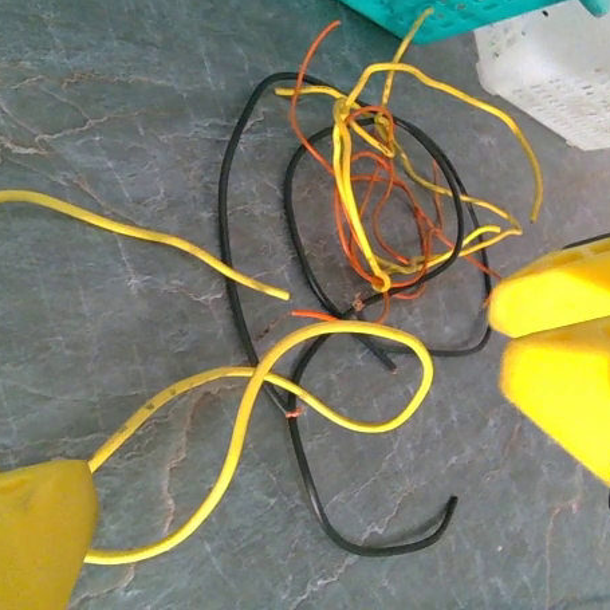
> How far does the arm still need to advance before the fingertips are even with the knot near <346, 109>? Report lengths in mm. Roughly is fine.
139
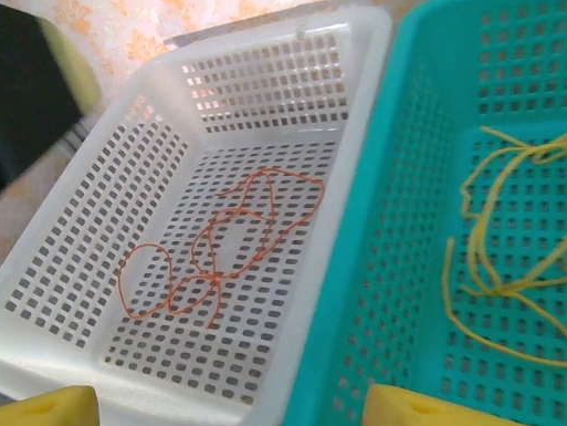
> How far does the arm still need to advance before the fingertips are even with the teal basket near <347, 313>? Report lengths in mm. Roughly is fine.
103
